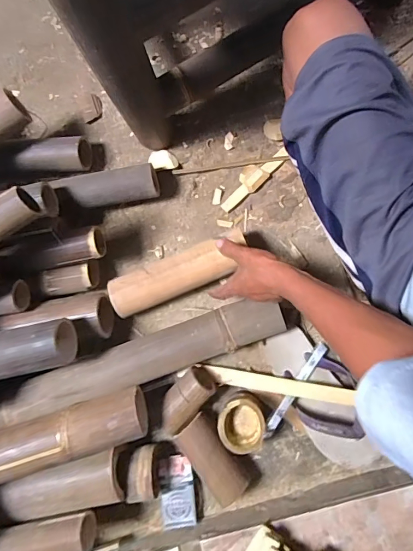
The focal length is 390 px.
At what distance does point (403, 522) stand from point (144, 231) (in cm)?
61.9

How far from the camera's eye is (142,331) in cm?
73.3

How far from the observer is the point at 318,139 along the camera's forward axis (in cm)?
46.1

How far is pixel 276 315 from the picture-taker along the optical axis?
64.0 cm

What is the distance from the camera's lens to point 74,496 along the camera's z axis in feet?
2.140

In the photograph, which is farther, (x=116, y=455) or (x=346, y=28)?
(x=116, y=455)

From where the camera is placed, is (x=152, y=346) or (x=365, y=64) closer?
(x=365, y=64)

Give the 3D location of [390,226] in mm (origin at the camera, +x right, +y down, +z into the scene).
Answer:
(221, -60, 438)

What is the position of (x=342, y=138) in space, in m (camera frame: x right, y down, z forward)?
(0.170, -0.171, 0.444)

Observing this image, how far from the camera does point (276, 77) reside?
73.1 centimetres

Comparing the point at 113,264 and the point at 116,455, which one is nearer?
the point at 116,455

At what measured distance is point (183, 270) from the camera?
2.192 feet

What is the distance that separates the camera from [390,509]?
62.1 centimetres

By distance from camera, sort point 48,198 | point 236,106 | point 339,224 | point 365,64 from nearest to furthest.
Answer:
1. point 365,64
2. point 339,224
3. point 48,198
4. point 236,106

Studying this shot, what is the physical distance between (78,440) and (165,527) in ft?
0.698

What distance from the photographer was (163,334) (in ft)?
2.239

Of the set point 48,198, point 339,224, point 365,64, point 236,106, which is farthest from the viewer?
point 236,106

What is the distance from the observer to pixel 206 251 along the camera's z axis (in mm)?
666

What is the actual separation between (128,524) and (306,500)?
0.289 m

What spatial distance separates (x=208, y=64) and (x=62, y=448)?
62.3 centimetres

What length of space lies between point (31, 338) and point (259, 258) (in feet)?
1.135

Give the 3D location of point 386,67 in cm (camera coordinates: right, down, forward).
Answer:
(22.1, -25.5, 41.7)

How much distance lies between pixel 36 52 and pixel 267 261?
27.21 inches
